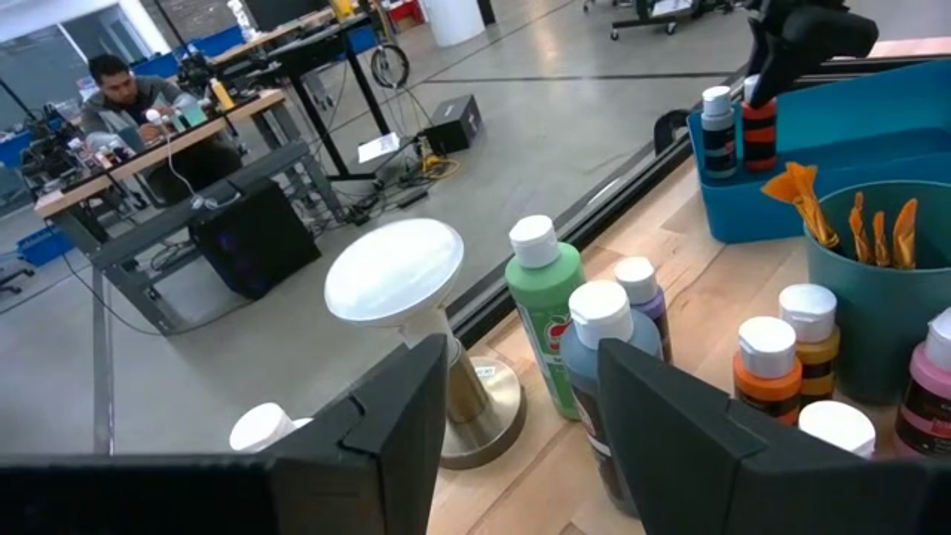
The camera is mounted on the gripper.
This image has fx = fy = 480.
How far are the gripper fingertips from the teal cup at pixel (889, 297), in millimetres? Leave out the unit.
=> 242
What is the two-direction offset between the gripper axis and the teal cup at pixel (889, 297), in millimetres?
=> right 200, then down 41
